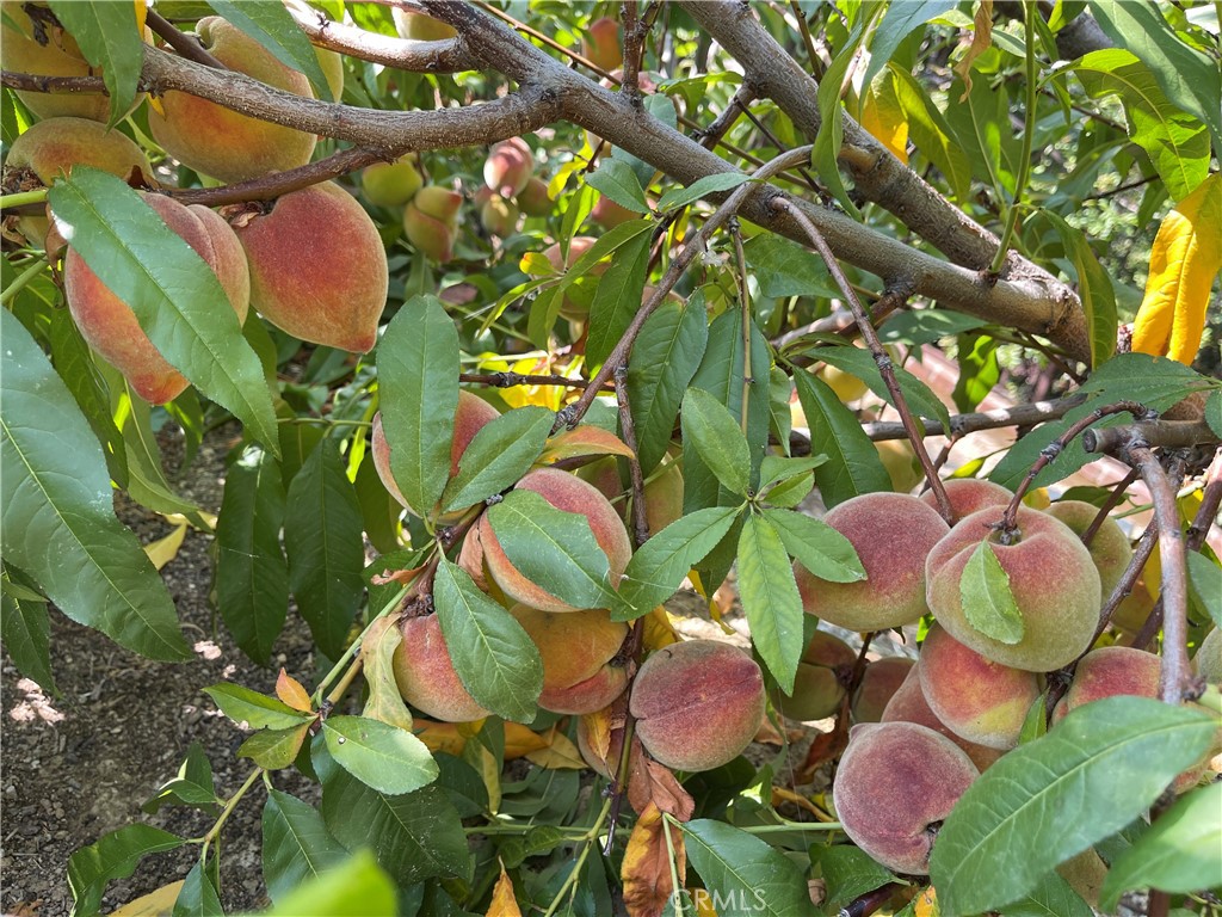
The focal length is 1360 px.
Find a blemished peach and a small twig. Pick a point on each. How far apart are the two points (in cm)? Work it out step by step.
Blemished peach: pixel (119, 317), depth: about 49.0 cm
Small twig: pixel (874, 351), depth: about 54.1 cm
Gap in the image plane: about 28.1 cm
Depth gap = 54.1 - 49.0 = 5.1 cm
Total distance = sqrt(gap in the image plane^2 + depth gap^2) = sqrt(28.1^2 + 5.1^2) = 28.6 cm
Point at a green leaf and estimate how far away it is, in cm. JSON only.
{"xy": [165, 291], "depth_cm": 46.5}
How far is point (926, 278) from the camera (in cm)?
69.7
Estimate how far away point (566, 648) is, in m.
0.545
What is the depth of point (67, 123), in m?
0.518
